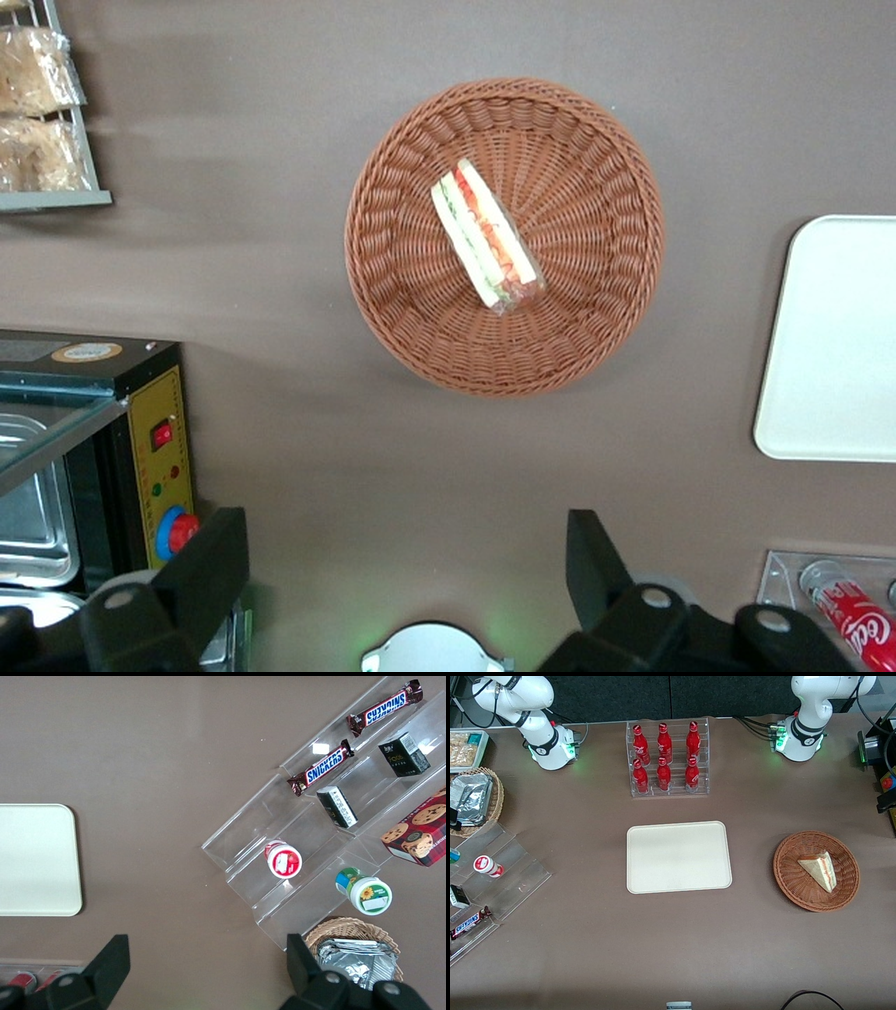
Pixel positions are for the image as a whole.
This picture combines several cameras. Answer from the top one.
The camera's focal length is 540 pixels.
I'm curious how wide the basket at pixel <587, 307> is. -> approx. 11.4 inches
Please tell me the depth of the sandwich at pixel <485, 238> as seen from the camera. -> approx. 17.8 inches
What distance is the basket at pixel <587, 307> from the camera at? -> approx. 21.7 inches
